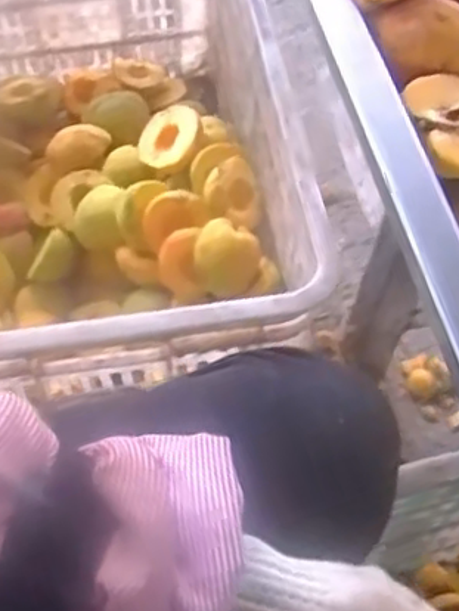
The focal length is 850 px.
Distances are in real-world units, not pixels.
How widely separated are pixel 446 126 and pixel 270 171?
9.86 inches

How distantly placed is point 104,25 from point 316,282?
52.2 centimetres

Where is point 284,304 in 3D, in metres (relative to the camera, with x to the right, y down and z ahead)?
(0.037, -0.001, 0.588)

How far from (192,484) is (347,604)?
6.8 centimetres

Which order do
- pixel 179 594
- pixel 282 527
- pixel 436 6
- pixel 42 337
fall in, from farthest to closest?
pixel 42 337 > pixel 436 6 > pixel 282 527 > pixel 179 594

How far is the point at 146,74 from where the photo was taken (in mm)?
1008

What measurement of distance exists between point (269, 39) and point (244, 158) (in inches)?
4.46

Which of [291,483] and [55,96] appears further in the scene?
[55,96]

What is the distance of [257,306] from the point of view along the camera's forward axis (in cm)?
58.4

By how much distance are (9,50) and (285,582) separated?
811mm

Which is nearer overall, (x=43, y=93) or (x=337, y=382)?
(x=337, y=382)

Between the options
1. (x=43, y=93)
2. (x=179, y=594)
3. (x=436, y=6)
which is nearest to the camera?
(x=179, y=594)

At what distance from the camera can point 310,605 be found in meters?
0.310

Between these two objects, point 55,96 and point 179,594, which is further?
point 55,96

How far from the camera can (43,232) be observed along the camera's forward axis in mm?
819

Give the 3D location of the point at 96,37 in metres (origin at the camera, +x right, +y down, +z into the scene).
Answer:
(-0.156, -0.315, 0.972)

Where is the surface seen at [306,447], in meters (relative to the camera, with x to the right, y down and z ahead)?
(0.033, 0.063, 0.385)

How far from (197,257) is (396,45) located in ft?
0.858

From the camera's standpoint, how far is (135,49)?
100.0 centimetres

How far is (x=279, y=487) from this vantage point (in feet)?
1.252

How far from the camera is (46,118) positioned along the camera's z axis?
0.960 m

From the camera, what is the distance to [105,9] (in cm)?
94.0

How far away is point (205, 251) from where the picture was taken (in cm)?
69.3
